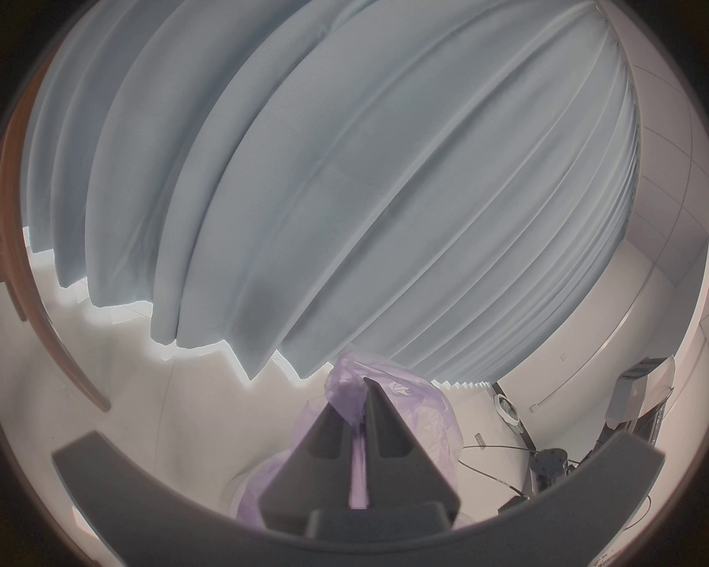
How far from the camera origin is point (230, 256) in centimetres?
28.6

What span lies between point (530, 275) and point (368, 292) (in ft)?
2.341

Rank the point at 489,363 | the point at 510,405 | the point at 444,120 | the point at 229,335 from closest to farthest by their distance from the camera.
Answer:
the point at 444,120, the point at 229,335, the point at 489,363, the point at 510,405

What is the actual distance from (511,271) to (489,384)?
6.956ft

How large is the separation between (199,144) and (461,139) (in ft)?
1.517

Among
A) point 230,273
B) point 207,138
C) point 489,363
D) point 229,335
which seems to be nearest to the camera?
point 207,138

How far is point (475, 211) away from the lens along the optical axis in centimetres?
33.4

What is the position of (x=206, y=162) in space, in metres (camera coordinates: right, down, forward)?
(-0.180, -0.149, 0.171)

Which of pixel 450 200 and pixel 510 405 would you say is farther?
pixel 510 405

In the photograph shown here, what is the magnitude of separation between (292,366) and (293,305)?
320 millimetres

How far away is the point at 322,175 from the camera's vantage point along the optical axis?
299 mm

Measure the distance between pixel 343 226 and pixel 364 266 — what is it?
15.8cm

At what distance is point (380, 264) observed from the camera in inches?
16.37

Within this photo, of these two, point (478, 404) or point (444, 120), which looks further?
point (478, 404)

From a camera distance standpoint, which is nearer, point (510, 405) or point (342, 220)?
point (342, 220)

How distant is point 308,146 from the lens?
0.787 ft

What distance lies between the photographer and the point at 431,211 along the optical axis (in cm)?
36.3

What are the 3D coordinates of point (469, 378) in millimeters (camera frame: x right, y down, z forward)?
(920, 751, 1292)

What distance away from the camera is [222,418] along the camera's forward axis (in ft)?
1.103

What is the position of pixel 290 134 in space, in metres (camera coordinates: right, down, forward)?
(-0.083, -0.195, 0.202)

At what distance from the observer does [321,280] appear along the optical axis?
1.033ft

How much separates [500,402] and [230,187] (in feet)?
8.416

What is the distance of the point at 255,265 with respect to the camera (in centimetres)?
35.6
